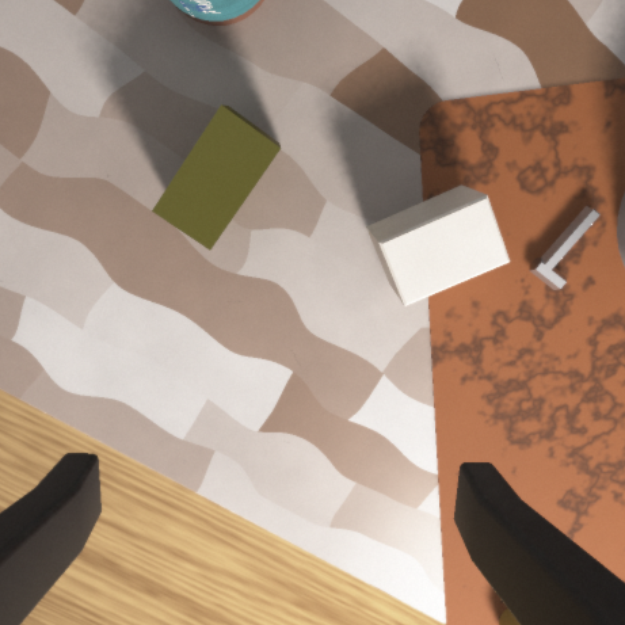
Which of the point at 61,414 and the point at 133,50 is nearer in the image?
the point at 133,50

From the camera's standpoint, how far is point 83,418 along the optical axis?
1.053 ft

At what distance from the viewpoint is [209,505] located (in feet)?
3.504

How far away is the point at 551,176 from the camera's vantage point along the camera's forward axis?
29.4 cm

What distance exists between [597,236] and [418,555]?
21.0 cm

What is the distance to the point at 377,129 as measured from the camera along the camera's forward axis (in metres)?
0.282

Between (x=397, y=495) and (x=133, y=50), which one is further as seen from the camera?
(x=397, y=495)

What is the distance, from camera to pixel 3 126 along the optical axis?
27.0 cm

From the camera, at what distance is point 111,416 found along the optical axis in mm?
322

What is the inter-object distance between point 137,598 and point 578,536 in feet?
3.246

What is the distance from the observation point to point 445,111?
0.281m

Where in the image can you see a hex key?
(561,248)

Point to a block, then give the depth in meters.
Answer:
(217, 176), 0.242 meters

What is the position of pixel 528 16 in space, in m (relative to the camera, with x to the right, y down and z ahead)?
(0.099, -0.136, 0.270)

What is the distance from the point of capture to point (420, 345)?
0.320 meters

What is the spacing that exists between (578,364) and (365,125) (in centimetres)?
17.4

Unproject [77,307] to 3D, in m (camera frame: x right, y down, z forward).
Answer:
(-0.121, -0.003, 0.301)

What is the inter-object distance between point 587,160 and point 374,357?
14.4cm
